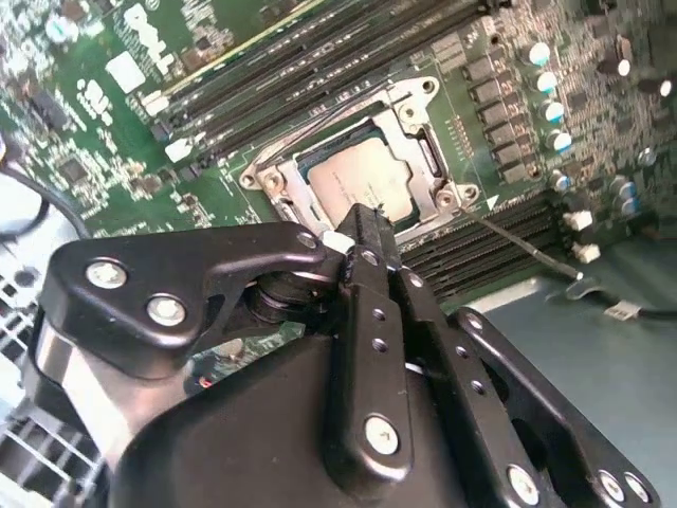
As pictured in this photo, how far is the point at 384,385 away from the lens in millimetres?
72

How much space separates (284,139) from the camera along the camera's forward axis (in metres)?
0.198

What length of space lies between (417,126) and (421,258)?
71 millimetres

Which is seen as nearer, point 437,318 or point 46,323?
point 46,323

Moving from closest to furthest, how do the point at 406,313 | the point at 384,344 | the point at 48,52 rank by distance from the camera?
the point at 384,344
the point at 406,313
the point at 48,52

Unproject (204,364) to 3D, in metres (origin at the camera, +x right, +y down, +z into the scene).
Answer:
(-0.084, 0.071, 0.264)

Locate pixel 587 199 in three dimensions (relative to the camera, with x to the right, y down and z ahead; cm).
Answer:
(12.7, -2.7, 21.1)

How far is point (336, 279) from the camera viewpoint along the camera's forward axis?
0.116m

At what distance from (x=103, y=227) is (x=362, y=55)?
160 mm

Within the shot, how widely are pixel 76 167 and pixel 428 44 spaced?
0.583 ft

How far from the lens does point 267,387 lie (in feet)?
0.228

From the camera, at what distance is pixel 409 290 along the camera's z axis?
4.66 inches

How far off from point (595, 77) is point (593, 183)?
0.168ft

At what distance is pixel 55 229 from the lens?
23.6 cm

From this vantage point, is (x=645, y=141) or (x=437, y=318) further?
(x=645, y=141)

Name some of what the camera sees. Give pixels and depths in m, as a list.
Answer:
- thin metal lever (518, 241): 0.223 m
- cpu (358, 177): 0.200 m

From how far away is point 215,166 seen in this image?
20.7 cm

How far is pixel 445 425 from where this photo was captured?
79 millimetres
